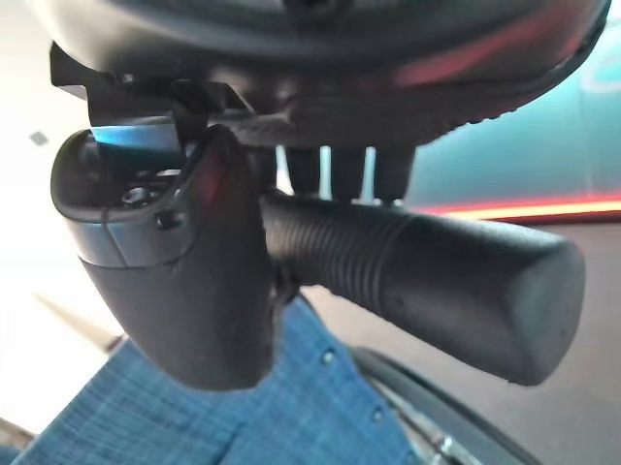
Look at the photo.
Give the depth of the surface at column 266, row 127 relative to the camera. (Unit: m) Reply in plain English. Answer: Depth: 0.078 m.
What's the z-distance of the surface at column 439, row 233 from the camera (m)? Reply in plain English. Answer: It's roughly 0.077 m from the lens.
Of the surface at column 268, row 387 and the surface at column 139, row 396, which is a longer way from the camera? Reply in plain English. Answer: The surface at column 268, row 387 is further away.
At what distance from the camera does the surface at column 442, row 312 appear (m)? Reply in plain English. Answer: Roughly 0.069 m from the viewpoint.
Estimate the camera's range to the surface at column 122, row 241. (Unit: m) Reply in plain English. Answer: The camera is 0.056 m from the surface at column 122, row 241.
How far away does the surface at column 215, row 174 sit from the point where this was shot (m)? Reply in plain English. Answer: It's about 0.062 m away.
